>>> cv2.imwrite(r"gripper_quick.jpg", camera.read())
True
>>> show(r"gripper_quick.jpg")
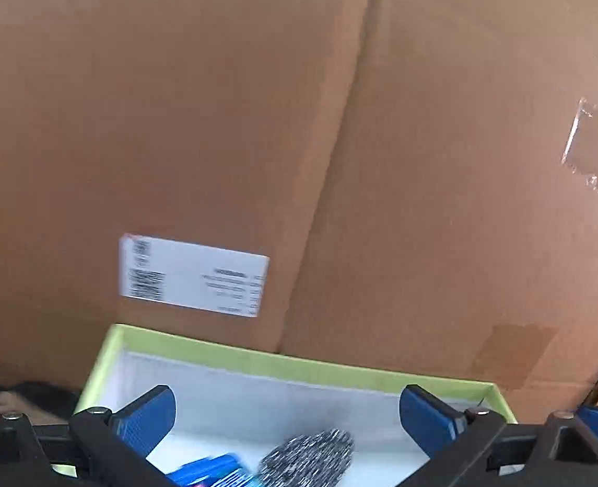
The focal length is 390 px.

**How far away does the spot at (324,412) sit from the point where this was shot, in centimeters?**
Around 24 centimeters.

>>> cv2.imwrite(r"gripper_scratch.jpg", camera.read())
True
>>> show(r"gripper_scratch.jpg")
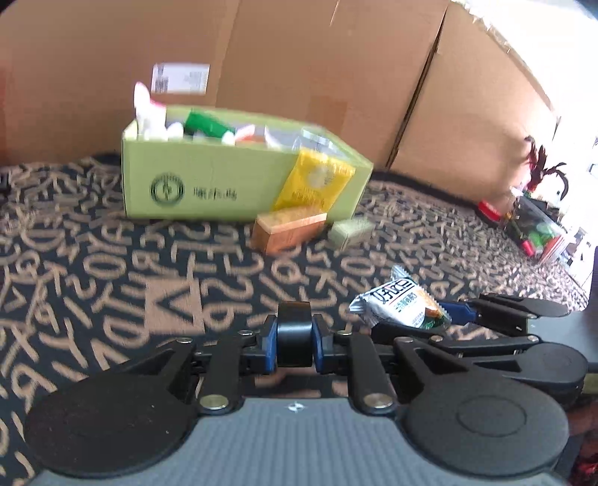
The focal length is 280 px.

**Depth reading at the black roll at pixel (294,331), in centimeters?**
Maybe 13 centimeters.

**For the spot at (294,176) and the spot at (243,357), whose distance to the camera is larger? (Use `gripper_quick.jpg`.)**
I'd go with the spot at (243,357).

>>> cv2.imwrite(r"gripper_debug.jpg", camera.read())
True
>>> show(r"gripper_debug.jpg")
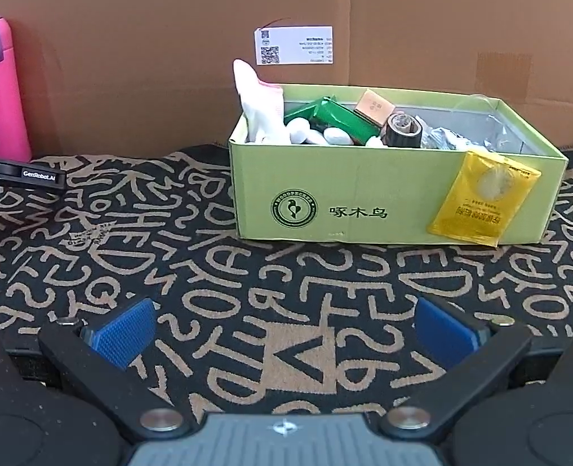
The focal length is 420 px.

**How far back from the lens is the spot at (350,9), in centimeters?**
I'd estimate 37 centimeters.

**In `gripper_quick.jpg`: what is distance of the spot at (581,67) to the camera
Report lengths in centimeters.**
Looks like 16 centimeters.

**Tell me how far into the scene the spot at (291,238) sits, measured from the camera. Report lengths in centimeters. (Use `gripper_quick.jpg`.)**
20 centimeters, roughly.

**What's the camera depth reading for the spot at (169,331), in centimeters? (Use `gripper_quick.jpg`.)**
23 centimeters from the camera.

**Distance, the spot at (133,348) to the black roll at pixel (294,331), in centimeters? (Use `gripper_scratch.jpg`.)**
About 11 centimeters.

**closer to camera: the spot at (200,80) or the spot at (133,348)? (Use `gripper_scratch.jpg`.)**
The spot at (133,348) is nearer the lens.

